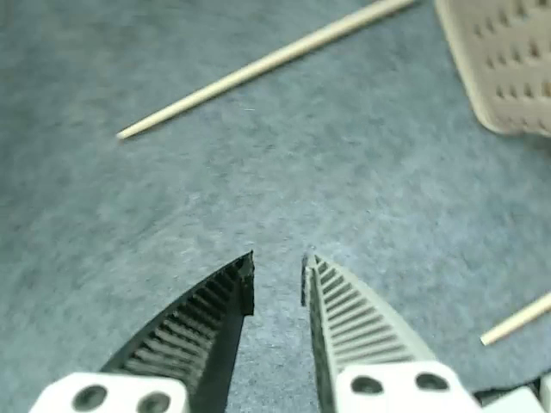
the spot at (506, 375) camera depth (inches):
9.8
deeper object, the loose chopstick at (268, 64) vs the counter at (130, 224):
counter
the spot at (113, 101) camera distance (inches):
9.9
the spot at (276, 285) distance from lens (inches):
10.2
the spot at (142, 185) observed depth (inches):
10.3
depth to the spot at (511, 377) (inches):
9.8
